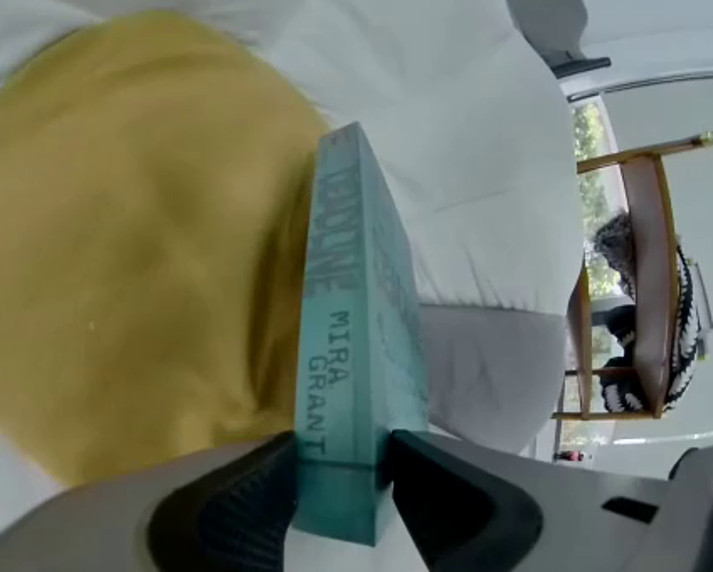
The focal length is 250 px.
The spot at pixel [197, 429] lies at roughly 99 mm from the camera.
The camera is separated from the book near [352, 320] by 102 mm.
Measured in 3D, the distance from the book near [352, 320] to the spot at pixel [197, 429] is 94 mm.
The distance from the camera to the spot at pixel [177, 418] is 93 mm.
